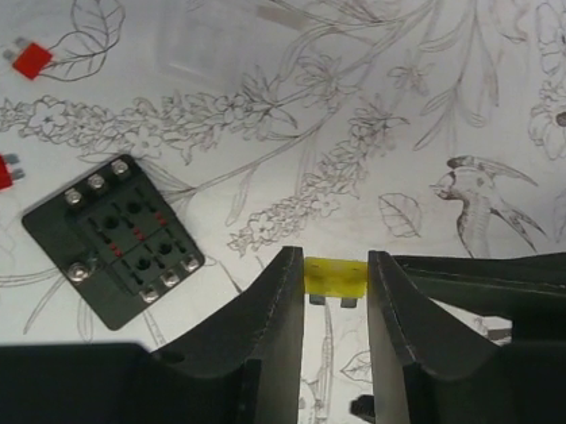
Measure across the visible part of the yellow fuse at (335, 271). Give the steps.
True span ~ 1.1 cm
Opposite edges: (334, 295), (337, 259)
Span in pixels = sqrt((337 - 334)**2 + (295 - 259)**2) = 36 px
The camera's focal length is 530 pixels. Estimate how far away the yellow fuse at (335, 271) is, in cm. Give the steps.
Depth = focal length * true span / span in pixels = 530 * 1.1 / 36 = 16.2 cm
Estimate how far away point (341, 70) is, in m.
0.392
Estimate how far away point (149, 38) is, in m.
0.327
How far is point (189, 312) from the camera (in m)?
0.343
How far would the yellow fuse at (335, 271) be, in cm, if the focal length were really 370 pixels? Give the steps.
Depth = focal length * true span / span in pixels = 370 * 1.1 / 36 = 11.3 cm
